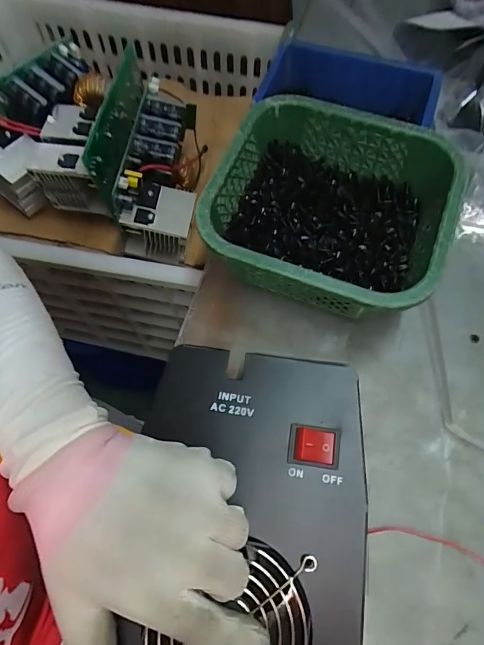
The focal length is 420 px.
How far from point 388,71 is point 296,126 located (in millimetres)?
119

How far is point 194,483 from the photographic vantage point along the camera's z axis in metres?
0.230

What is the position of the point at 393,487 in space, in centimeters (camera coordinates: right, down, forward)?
(10.3, 11.2, 28.3)

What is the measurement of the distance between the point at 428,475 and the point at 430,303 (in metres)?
0.126

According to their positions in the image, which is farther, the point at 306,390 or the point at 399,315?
the point at 399,315

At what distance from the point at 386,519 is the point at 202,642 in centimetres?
13.9

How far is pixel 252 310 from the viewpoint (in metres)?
0.333

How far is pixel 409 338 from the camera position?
320mm

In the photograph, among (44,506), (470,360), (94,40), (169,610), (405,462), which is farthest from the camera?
(94,40)

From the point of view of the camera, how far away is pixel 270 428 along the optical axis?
0.992 ft

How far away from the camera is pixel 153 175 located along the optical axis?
445 millimetres

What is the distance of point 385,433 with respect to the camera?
0.298 metres

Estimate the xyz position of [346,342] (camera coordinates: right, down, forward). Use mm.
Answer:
(81, 16, 325)

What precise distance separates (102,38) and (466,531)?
2.714ft

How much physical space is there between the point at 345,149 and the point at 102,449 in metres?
0.292

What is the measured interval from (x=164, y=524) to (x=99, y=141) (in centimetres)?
37.5

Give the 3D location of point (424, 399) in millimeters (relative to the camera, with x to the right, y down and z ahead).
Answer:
(134, 57, 308)

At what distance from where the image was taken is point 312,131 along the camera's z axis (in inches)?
13.58

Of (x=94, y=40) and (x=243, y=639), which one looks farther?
(x=94, y=40)

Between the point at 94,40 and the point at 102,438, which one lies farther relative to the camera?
the point at 94,40

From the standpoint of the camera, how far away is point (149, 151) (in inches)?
16.62

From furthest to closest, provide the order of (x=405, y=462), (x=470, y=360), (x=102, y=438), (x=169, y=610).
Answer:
(x=470, y=360) → (x=405, y=462) → (x=102, y=438) → (x=169, y=610)

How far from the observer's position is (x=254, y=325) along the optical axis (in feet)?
1.090
